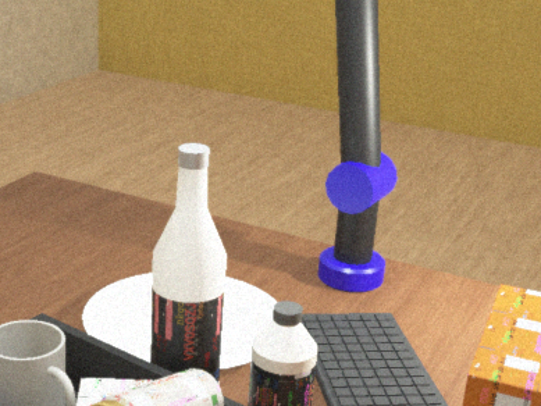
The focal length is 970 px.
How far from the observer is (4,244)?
1421 mm

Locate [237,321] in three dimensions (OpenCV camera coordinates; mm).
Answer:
(-43, 153, 1245)

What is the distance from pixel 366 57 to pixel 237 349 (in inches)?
16.04

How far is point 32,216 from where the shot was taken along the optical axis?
5.008 feet

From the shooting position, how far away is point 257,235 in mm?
1517

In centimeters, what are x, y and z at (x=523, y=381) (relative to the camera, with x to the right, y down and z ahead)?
(19.2, 13.7, 76.6)

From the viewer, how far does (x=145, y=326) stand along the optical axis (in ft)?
3.989

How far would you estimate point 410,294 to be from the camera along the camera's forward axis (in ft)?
4.486

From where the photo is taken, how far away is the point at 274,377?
0.983 meters

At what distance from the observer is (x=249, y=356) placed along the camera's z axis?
1146mm

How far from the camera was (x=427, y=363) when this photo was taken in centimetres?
119.5
